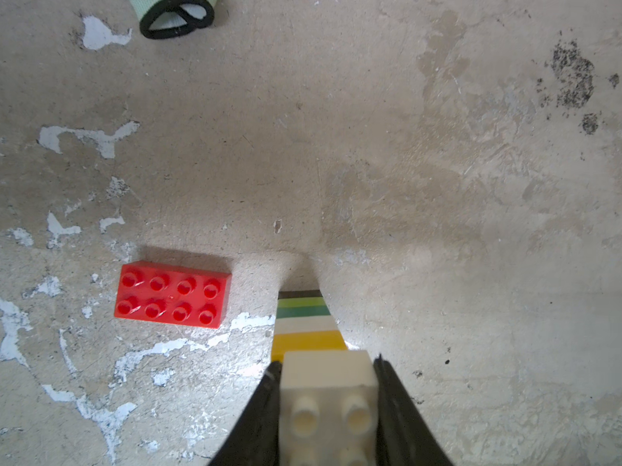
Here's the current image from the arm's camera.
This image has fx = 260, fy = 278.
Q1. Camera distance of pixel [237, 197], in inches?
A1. 7.8

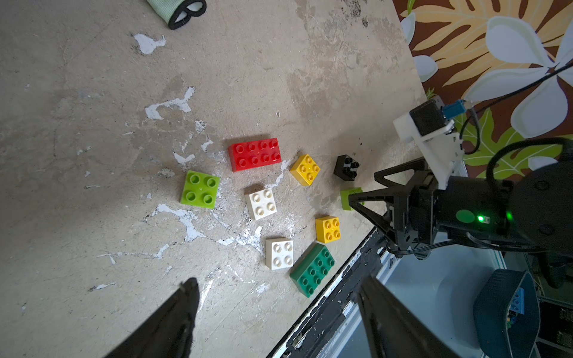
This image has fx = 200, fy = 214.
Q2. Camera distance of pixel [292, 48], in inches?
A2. 12.6

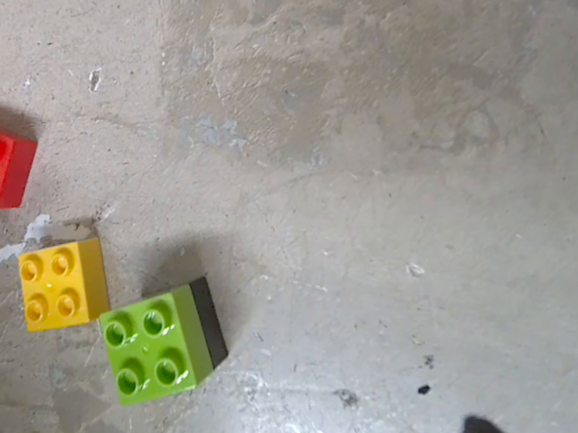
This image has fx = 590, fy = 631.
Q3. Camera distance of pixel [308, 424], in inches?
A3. 9.8

